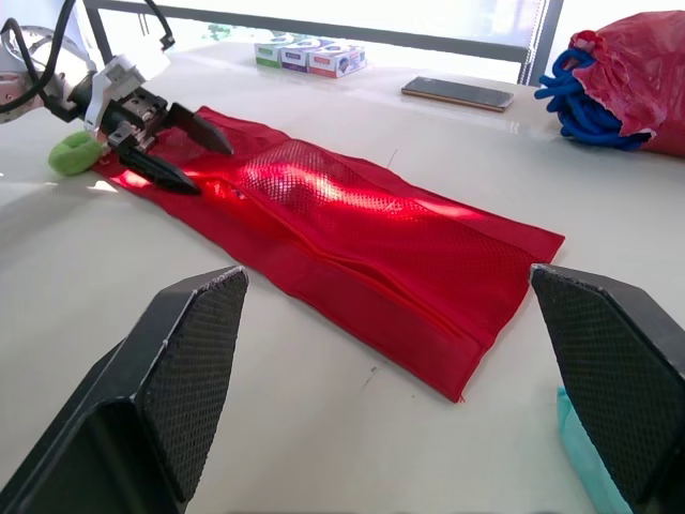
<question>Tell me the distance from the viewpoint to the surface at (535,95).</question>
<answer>approximately 48.4 cm</answer>
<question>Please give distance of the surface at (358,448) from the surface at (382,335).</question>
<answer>approximately 7.0 cm</answer>
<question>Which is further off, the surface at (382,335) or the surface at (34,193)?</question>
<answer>the surface at (34,193)</answer>
